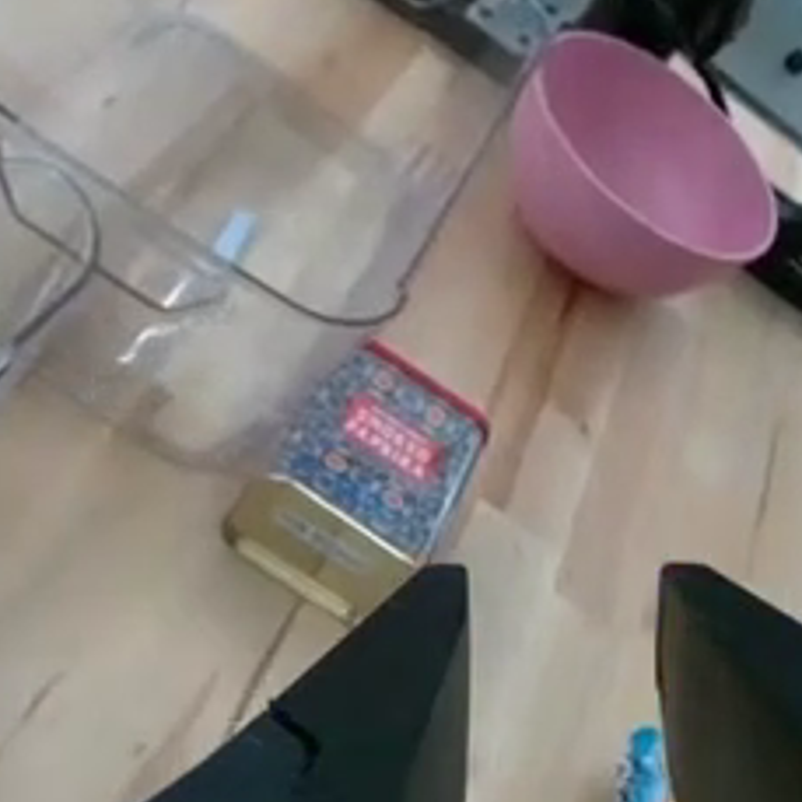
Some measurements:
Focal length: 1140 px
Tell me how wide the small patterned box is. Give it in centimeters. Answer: 6.2 cm
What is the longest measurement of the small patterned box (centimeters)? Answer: 9.0 cm
